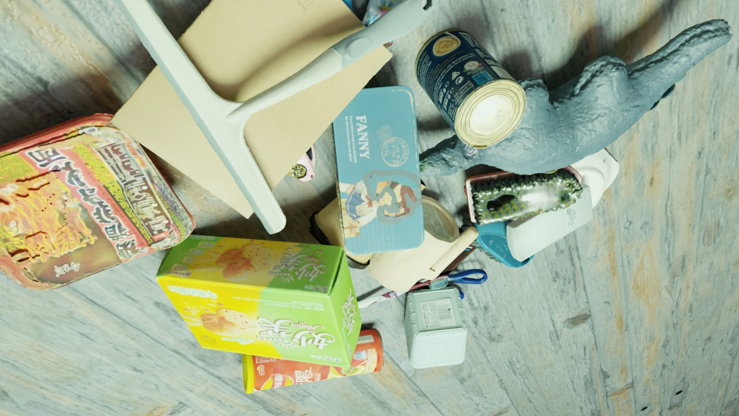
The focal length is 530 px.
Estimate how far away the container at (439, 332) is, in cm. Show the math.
Edge pixels: (437, 289), (437, 366)
True size across the view ≈ 11.9 cm
Size in the image = 366 − 289 = 77 px
Distance = focal length × true size ÷ size in the image = 530 × 11.9 ÷ 77 = 81.9 cm
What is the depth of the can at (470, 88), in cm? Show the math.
Edge pixels: (426, 41), (509, 134)
True size across the view ≈ 12.6 cm
Size in the image = √((509 − 426)² + (134 − 41)²) = 125 px
Distance = focal length × true size ÷ size in the image = 530 × 12.6 ÷ 125 = 53.4 cm
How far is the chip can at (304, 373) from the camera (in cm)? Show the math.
Edge pixels: (242, 372), (383, 348)
True size across the view ≈ 22.2 cm
Size in the image = √((383 − 242)² + (372 − 348)²) = 143 px
Distance = focal length × true size ÷ size in the image = 530 × 22.2 ÷ 143 = 82.3 cm
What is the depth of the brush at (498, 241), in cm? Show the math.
Edge pixels: (475, 224), (532, 258)
True size across the view ≈ 9.4 cm
Size in the image = √((532 − 475)² + (258 − 224)²) = 66 px
Distance = focal length × true size ÷ size in the image = 530 × 9.4 ÷ 66 = 75.5 cm
